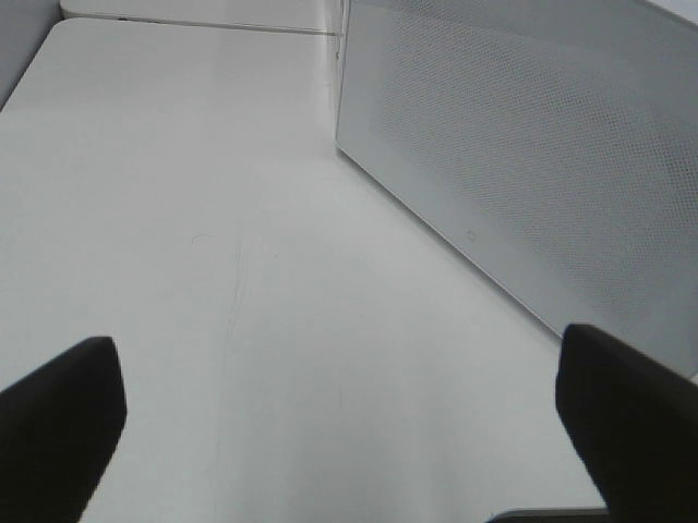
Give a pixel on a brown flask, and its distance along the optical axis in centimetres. No brown flask in view
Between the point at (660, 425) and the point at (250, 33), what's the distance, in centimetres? 69.9
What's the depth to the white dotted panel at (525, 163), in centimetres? 37.6
